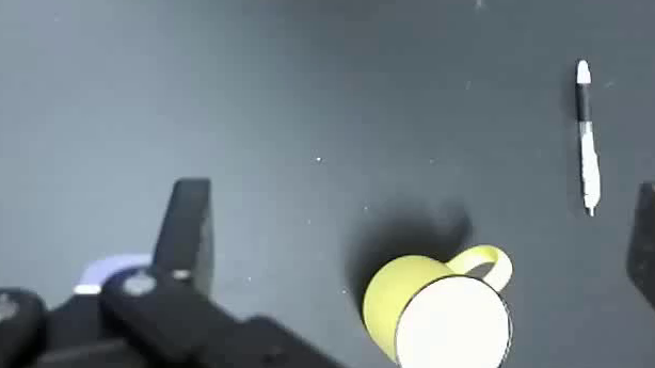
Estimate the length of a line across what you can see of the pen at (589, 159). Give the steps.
Real span ≈ 14.1 cm
Edge pixels: (582, 60), (593, 215)
Apparent span = √((593 − 582)² + (215 − 60)²) = 155 px
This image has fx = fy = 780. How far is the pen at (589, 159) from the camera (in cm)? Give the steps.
Distance = focal length × real span ÷ apparent span = 780 × 14.1 ÷ 155 = 71.0 cm
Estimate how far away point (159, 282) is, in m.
0.116
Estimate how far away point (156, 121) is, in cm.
60.5
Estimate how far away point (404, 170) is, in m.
0.661
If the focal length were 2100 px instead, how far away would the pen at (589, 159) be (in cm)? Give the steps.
Distance = focal length × real span ÷ apparent span = 2100 × 14.1 ÷ 155 = 191.0 cm
